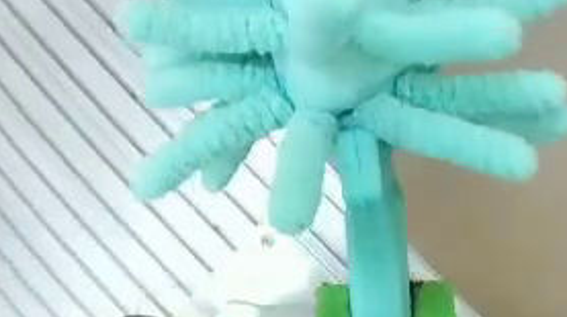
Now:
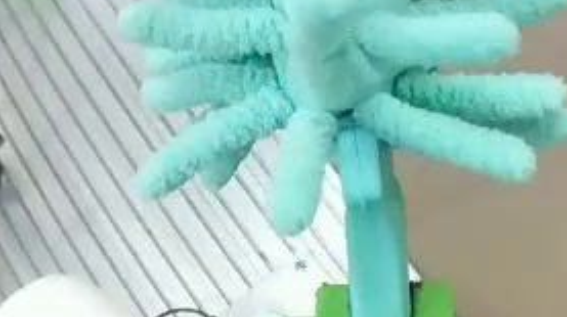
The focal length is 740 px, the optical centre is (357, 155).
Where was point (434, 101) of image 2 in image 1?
moved
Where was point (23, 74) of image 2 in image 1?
out of view
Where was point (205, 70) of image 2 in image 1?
moved
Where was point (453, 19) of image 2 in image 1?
moved
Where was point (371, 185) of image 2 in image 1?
moved
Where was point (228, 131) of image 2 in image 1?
moved
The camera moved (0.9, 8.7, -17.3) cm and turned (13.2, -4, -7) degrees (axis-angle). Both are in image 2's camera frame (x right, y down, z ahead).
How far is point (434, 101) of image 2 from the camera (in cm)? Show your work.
In image 1: it moved, so can't triangulate
Depth by eye ≈ 10.8 cm
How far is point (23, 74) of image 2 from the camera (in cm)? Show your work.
In image 1: out of view, so can't triangulate
Depth by eye ≈ 88.1 cm
